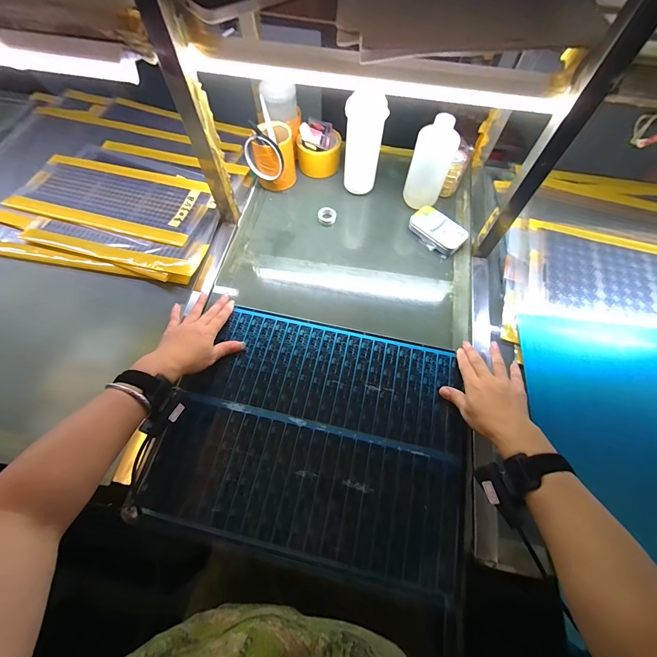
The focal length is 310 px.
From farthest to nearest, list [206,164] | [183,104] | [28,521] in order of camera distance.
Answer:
[206,164], [183,104], [28,521]

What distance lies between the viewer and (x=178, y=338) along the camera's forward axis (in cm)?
45.6

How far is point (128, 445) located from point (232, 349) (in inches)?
7.88

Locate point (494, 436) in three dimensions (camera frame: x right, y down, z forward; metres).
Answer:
(0.204, 0.133, 0.383)

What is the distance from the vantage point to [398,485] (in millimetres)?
443

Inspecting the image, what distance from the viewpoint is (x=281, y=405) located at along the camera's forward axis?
0.483 m

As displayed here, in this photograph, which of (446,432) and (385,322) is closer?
(446,432)

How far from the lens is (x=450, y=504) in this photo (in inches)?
16.95

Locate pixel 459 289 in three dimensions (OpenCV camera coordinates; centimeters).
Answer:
(24.6, -7.3, 58.5)

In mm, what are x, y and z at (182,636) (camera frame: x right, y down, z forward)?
(-134, 282, 285)

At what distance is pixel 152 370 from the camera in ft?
1.302

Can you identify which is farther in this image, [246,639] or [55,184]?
[55,184]

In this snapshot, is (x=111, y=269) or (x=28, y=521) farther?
(x=111, y=269)

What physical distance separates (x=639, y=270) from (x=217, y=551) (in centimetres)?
88.3

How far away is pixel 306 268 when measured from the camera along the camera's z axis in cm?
59.8

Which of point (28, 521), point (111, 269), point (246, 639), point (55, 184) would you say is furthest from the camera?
point (55, 184)

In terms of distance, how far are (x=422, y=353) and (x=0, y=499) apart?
51.7 cm

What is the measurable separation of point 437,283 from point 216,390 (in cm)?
43.4

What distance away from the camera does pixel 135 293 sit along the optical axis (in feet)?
1.874

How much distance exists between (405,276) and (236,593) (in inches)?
22.77

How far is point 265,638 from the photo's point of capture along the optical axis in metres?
0.244

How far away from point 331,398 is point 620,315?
1.739 ft

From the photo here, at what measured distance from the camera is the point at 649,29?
0.303 metres
